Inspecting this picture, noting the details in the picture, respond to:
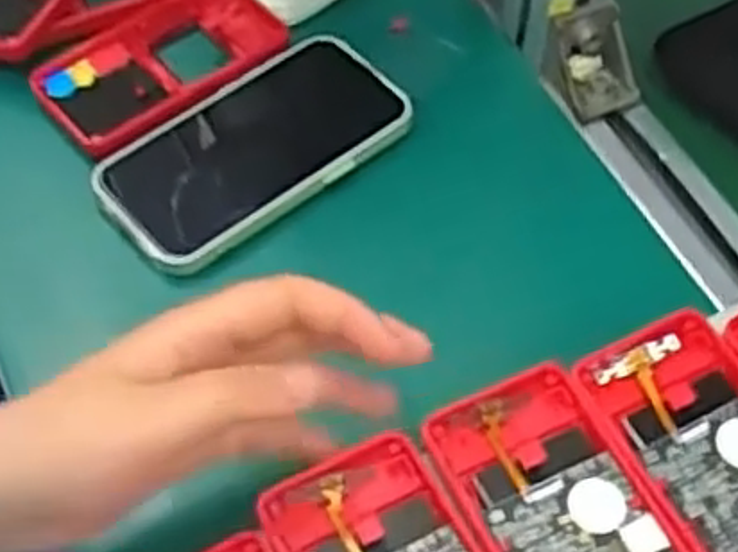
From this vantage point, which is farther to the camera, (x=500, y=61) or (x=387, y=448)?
(x=500, y=61)

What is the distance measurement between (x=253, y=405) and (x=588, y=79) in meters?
0.307

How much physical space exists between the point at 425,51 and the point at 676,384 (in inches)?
9.91

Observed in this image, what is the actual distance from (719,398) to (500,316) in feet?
0.478

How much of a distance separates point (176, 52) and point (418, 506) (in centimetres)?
30.6

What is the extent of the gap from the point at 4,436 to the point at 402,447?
0.455 feet

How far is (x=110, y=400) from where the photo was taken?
343mm

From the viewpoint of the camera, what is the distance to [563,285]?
0.547 m

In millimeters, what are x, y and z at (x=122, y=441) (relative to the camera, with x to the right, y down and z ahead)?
(-75, 51, 339)

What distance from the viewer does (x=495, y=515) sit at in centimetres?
39.1

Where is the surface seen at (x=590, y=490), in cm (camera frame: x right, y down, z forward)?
(7.9, 7.7, 39.7)

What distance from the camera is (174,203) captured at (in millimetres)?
719

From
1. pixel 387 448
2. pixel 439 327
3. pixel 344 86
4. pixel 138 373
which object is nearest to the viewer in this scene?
pixel 138 373

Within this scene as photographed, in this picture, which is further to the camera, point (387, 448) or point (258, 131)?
point (258, 131)

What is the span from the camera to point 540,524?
390mm

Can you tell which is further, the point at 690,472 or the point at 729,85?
the point at 729,85

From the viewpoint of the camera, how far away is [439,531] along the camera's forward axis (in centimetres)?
39.0

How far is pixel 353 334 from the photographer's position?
1.244 ft

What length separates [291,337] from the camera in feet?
1.253

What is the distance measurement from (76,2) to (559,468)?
362 millimetres

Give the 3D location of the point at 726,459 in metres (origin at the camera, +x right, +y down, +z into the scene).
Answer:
(0.132, 0.068, 0.409)

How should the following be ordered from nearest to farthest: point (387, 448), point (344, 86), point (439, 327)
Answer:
1. point (387, 448)
2. point (439, 327)
3. point (344, 86)

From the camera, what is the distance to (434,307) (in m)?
0.557
